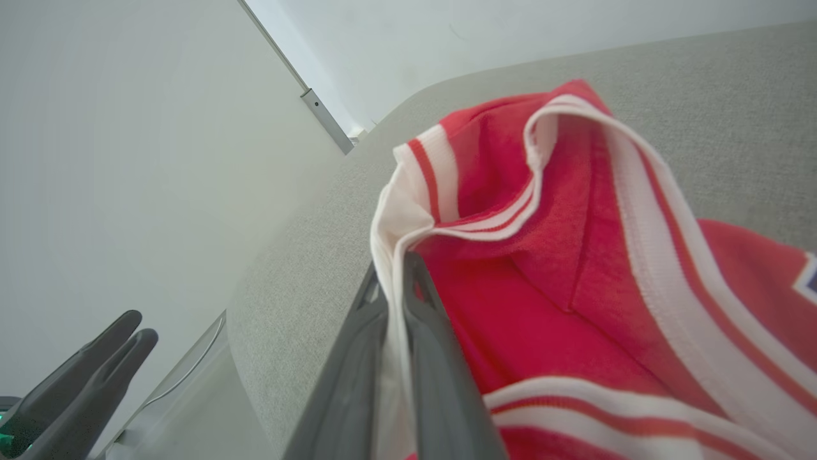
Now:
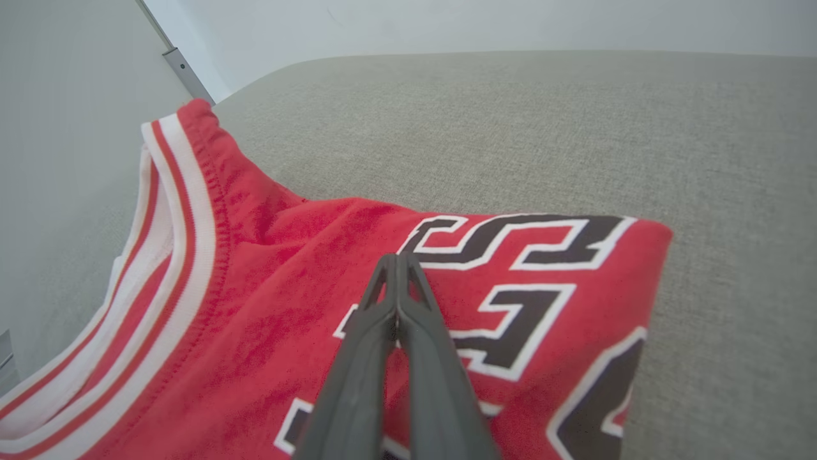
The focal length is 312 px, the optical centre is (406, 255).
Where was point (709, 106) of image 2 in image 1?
out of view
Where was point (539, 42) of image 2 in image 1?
[705, 18]
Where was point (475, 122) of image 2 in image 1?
[698, 142]
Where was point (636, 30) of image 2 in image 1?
out of view
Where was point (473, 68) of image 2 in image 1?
[655, 71]
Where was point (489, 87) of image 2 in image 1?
[694, 94]
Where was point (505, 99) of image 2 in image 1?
[726, 108]
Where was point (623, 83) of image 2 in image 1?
out of view
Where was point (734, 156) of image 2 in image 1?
out of view
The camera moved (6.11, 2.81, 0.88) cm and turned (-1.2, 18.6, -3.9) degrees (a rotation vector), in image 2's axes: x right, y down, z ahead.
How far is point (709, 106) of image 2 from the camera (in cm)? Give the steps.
In image 1: out of view, so can't triangulate
Depth ≈ 15.0 cm
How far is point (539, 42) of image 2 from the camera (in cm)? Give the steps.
In image 1: (705, 18)
Lens distortion: too large to triangulate
Depth ≈ 41.6 cm
